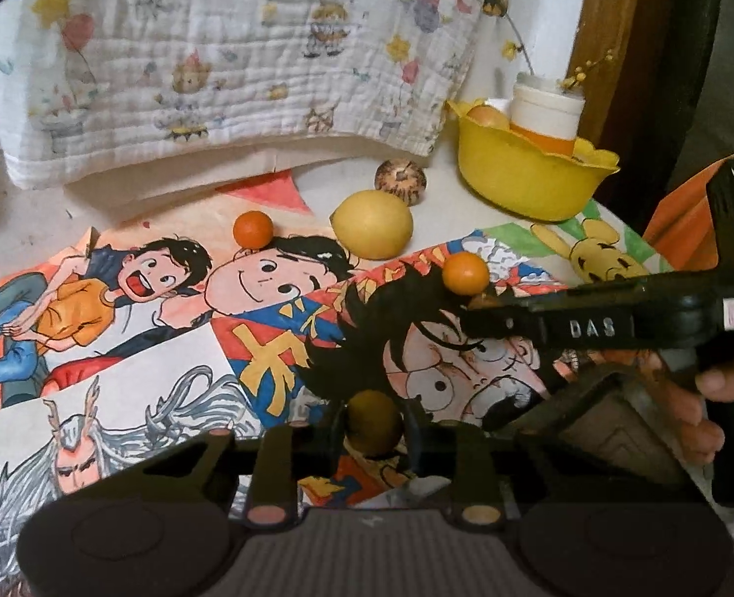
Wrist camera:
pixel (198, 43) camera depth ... 199 millimeters.
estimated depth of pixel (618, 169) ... 324 millimeters.
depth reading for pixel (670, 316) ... 102 millimeters.
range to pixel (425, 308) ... 255 millimeters.
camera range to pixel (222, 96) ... 241 millimeters.
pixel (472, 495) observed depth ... 64 millimeters.
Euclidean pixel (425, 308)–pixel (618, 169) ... 296 millimeters.
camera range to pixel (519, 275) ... 300 millimeters.
